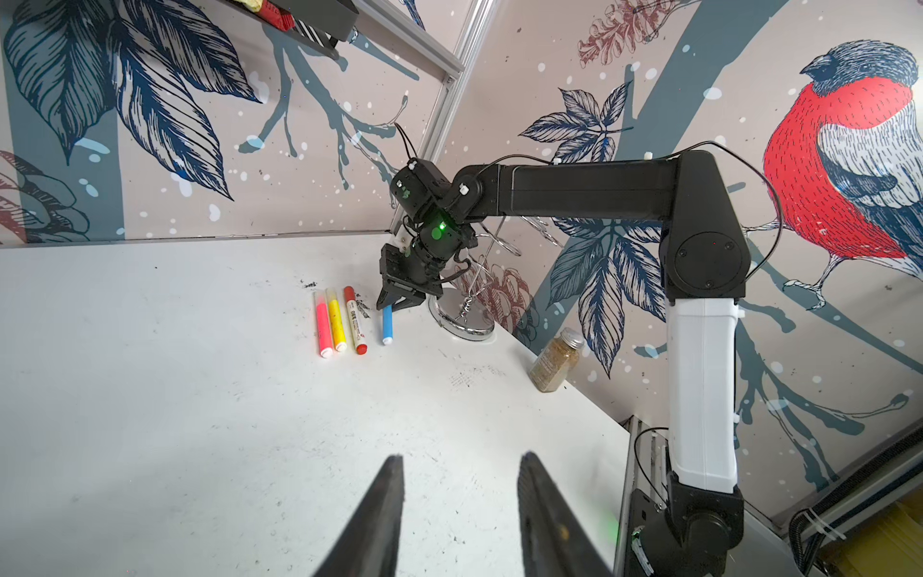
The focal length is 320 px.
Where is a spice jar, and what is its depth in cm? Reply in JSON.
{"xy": [559, 357], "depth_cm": 58.5}
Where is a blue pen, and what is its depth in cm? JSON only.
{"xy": [386, 313], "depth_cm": 52.3}
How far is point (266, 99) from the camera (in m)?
0.530
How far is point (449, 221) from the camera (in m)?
0.430
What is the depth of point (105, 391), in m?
0.295
